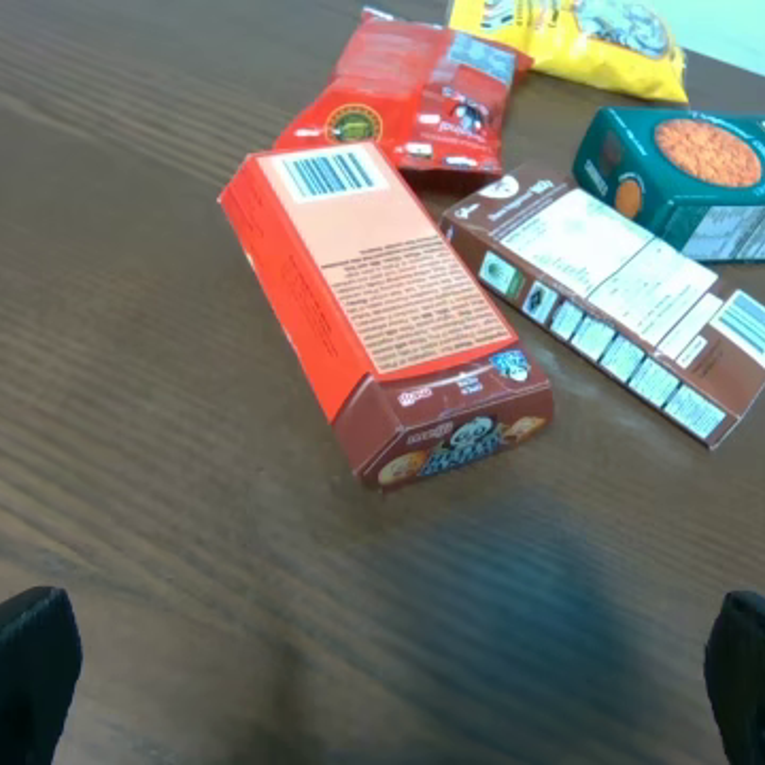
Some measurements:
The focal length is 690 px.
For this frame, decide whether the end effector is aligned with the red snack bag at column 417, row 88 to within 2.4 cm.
No.
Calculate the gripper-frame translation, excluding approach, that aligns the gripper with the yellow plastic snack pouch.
Right 13 cm, then up 8 cm.
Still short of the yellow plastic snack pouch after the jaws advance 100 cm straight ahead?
No.
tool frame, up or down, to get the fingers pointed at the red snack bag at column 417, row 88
Up.
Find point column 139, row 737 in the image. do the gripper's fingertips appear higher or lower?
Higher.
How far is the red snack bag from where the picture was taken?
36 cm.
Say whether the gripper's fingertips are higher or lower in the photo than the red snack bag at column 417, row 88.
Lower.
